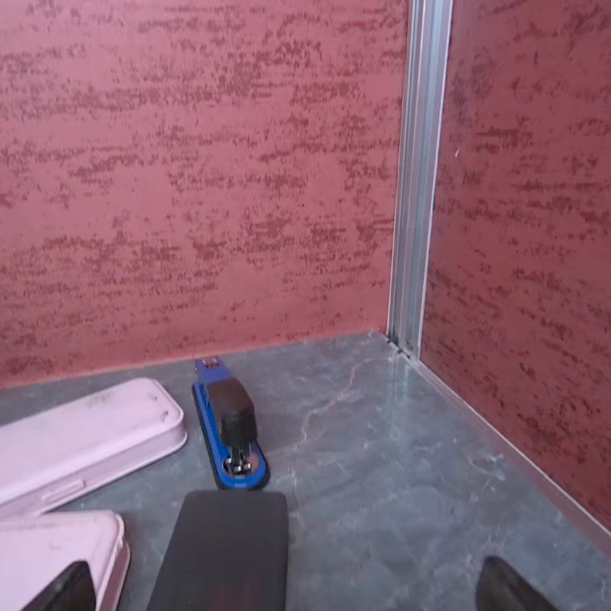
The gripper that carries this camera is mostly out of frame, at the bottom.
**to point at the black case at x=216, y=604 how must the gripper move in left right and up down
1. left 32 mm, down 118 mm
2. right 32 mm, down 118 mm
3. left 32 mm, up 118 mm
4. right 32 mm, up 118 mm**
1.

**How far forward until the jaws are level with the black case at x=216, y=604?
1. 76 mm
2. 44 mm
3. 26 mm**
1.

